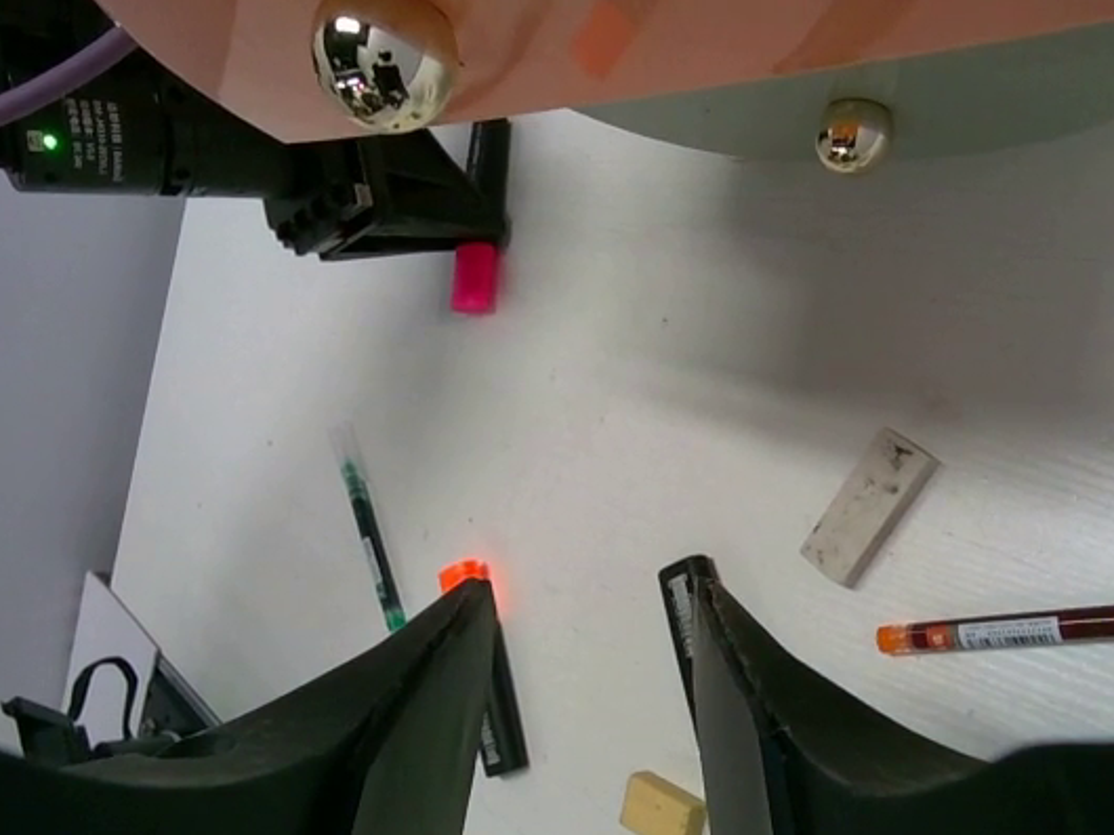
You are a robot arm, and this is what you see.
Input: Quick one: the whitish eraser near (871, 505) or the red pen near (1087, 623), which is farther out from the camera?
Output: whitish eraser
Input: Check whether the whitish eraser near (871, 505) measures more than 2 inches from side to side.
Output: No
Input: what depth is the tan eraser near (663, 815) at
I need it in inches. Number only.
Output: 12.8
Input: How long do you think the whitish eraser near (871, 505) is, in inches? Number only.
Output: 2.1
